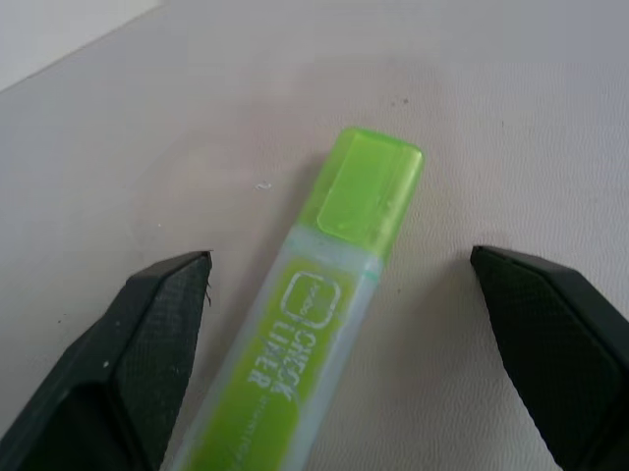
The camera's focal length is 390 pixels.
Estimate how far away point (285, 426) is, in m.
0.077
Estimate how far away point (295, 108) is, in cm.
12.6
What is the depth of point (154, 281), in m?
0.071
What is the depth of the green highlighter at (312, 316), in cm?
8.6
